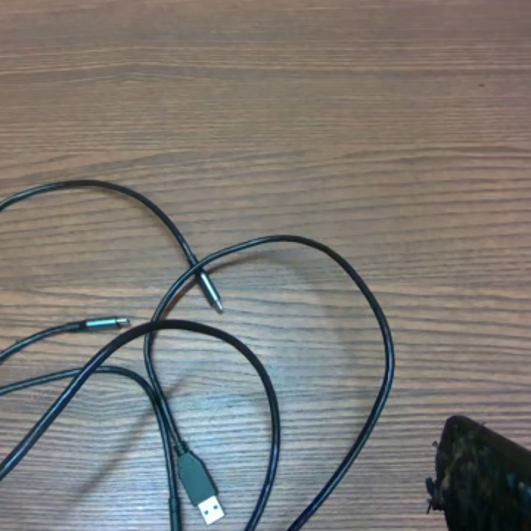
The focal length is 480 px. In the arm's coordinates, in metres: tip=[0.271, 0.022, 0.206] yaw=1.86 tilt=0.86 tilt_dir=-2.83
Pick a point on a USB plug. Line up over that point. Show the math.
USB plug: pixel (192, 472)
Where the gripper would land: (216, 468)
Error right in the picture ~ -0.014 m
Error up in the picture ~ -0.003 m
Picture right, in the arm's axes = (cos(yaw), sin(yaw)) = (cos(1.86), sin(1.86)) = (-0.285, 0.958)
Picture up, in the arm's axes = (-sin(yaw), cos(yaw)) = (-0.958, -0.285)
Move = error right * picture right + error up * picture up = -0.014 * (-0.285, 0.958) + (-0.003) * (-0.958, -0.285) = (0.007, -0.013) m
Target = tip + move = (0.271, 0.022) + (0.007, -0.013) = (0.278, 0.009) m
Length of the move = sqrt(0.007**2 + (-0.013)**2) = 0.015 m
Lined up before the move (within 0.02 m)? 0.015 < 0.02, so yes
